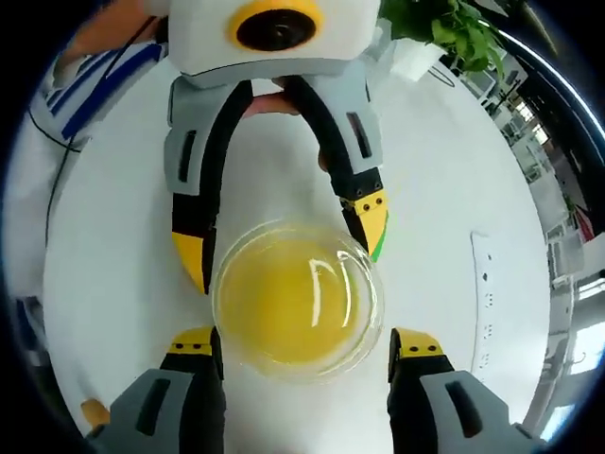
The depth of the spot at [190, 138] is 7 centimetres.
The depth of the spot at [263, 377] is 11 centimetres.
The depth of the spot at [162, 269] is 12 centimetres.
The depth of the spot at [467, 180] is 23 centimetres.
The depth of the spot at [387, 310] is 15 centimetres.
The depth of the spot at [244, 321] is 11 centimetres.
